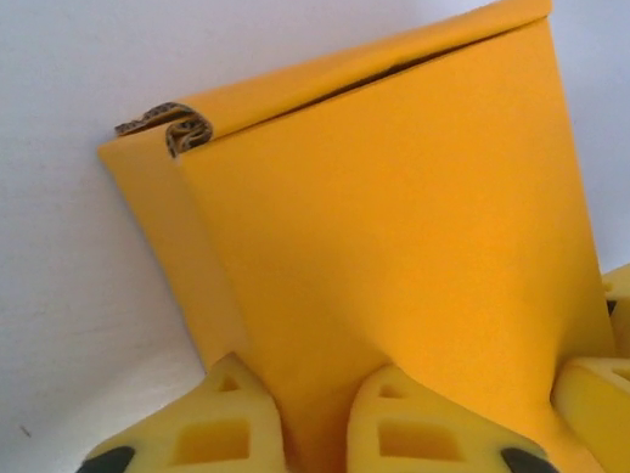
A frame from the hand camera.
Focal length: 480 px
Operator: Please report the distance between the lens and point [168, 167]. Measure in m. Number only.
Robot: 0.071
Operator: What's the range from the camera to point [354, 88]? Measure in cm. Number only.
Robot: 8.3
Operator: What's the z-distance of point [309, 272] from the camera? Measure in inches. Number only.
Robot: 3.2
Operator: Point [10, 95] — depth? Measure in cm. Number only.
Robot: 8.6
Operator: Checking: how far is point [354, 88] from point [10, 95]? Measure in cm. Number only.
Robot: 6.4
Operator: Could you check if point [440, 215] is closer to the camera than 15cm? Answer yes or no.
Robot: yes
